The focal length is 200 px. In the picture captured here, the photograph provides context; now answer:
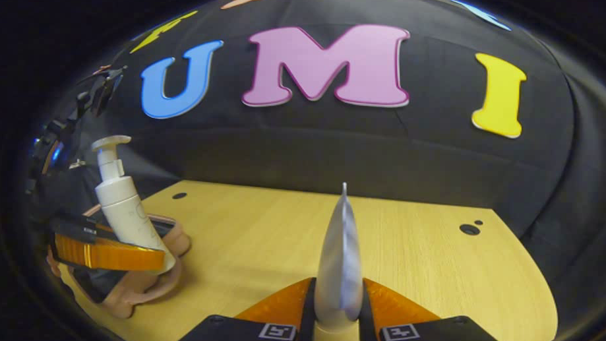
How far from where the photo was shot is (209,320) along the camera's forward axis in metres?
0.06

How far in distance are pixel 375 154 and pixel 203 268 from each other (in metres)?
0.47

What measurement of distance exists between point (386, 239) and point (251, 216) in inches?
11.82

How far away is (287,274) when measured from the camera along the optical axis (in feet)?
0.87

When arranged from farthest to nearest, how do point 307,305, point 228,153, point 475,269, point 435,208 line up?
point 228,153 > point 435,208 > point 475,269 > point 307,305

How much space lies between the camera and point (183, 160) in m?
0.64

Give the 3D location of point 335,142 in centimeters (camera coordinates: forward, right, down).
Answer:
(49.0, 7.9, -8.0)

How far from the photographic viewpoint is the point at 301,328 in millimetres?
61

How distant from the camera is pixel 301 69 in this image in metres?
0.41

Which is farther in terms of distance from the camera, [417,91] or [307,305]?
[417,91]

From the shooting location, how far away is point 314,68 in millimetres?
408

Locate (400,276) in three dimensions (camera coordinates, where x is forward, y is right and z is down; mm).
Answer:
(241, 149, 181)

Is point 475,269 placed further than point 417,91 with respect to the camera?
No

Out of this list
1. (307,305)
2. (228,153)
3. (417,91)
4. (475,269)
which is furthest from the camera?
(228,153)

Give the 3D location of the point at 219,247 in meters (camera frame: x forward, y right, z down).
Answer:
(0.338, -0.171, 0.156)

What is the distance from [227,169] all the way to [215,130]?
157 mm

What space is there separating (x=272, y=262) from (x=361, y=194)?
0.35 m

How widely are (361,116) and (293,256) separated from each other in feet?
1.21

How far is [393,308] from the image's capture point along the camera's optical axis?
2.87 inches

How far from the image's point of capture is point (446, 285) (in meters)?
0.20

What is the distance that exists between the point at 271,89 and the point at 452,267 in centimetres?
58.9

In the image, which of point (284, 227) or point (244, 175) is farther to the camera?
point (244, 175)

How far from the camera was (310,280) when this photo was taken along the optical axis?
12.1cm
